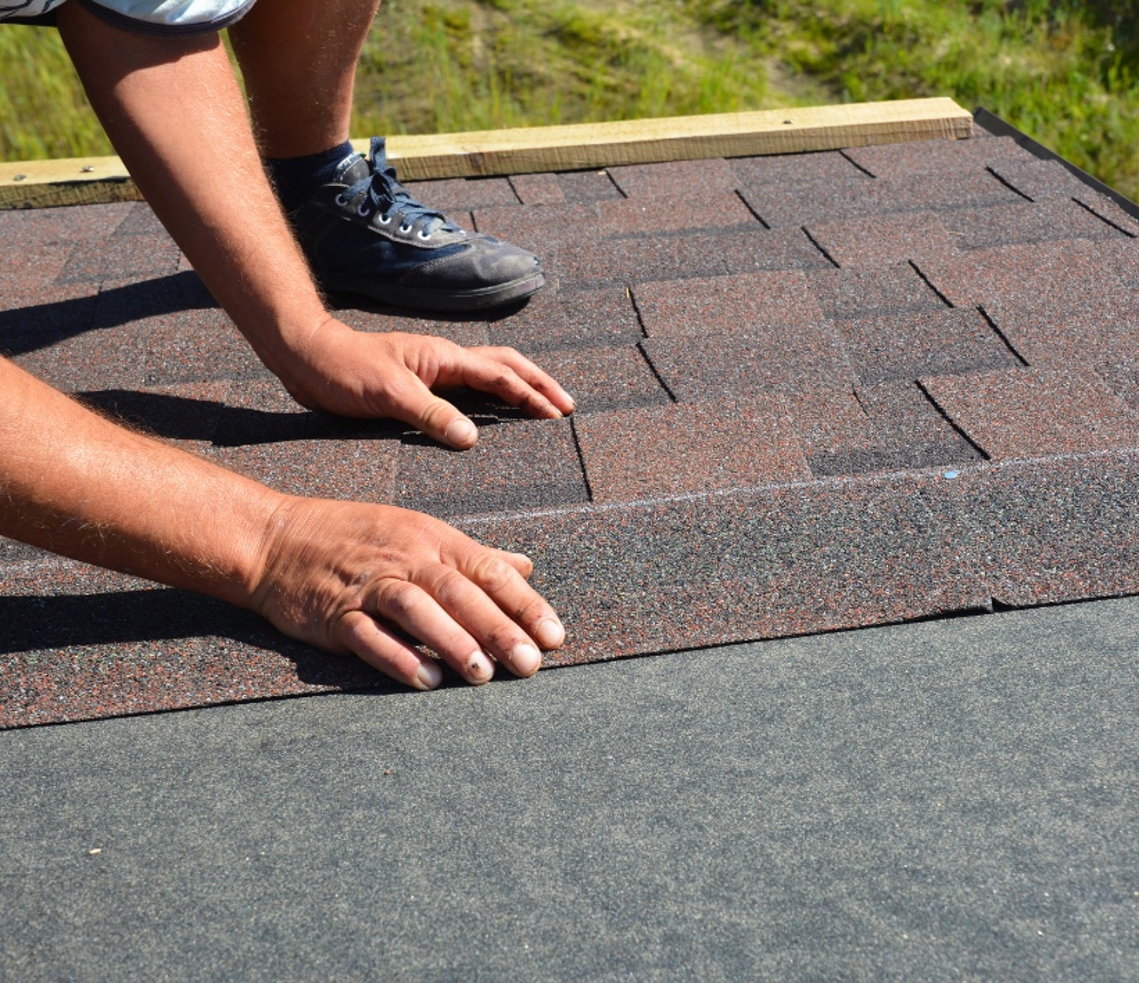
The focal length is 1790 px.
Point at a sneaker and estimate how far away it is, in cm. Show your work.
Location: (405, 246)
Opposite edges: (300, 207), (533, 293)
Size in the image = √((533 − 300)² + (293 − 207)²) = 248 px
Real size ≈ 25.0 cm
Depth = focal length × real size / size in the image = 1790 × 25.0 / 248 = 180.4 cm
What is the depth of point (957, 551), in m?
1.331
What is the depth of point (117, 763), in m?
1.219
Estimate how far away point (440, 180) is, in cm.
219.5
